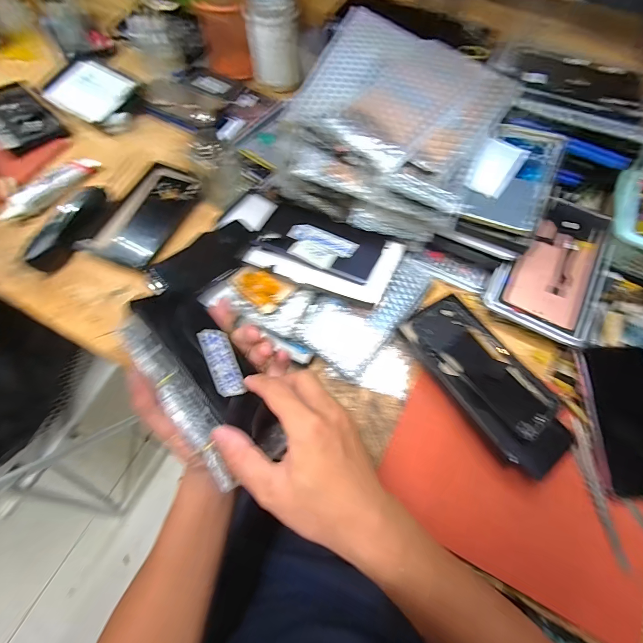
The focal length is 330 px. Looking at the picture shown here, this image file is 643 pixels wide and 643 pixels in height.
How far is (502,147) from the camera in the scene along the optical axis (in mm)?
385

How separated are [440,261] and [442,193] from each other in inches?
4.62

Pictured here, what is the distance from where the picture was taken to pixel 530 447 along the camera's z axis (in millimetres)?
313

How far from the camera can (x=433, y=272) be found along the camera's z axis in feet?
1.320

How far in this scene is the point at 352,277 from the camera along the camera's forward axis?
0.373 metres

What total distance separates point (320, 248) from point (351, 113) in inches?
5.50

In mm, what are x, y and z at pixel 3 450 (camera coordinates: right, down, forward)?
(-512, 207, 525)

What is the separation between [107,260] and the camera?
44.1cm

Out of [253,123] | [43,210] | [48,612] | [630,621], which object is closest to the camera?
[630,621]

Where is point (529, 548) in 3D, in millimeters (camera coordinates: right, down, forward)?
(187, 204, 294)

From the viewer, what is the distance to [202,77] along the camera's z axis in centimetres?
54.3

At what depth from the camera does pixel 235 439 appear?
24.5cm

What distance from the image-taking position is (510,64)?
36.8 centimetres

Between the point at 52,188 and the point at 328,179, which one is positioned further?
the point at 52,188

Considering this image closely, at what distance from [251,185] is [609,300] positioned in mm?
483

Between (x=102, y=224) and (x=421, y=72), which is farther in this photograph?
(x=102, y=224)

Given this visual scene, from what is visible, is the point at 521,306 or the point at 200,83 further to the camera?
the point at 200,83

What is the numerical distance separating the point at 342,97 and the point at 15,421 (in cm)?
66.2

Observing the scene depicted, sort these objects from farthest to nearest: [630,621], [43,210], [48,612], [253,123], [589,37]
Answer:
[48,612], [253,123], [43,210], [589,37], [630,621]

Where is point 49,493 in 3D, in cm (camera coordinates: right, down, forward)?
(-73.5, 46.5, 88.4)

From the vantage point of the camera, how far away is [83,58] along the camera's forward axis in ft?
1.832

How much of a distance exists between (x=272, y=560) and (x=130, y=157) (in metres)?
0.605

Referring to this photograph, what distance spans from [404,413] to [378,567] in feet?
0.520
